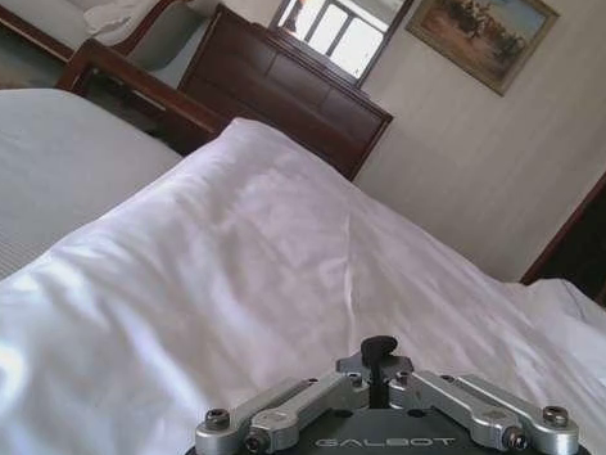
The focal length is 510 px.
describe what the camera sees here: A tilted view of a room where a gripper is over rumpled white bedding, with dark wooden furniture and a pale wall behind.
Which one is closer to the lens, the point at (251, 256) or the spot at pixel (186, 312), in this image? Looks like the spot at pixel (186, 312).
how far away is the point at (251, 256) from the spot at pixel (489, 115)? Roughly 318.8cm in a straight line.
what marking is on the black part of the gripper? The word GALBOT
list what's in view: White bedding, dark wooden furniture, a framed painting, a mirror or window, a pale wall and a gripper.
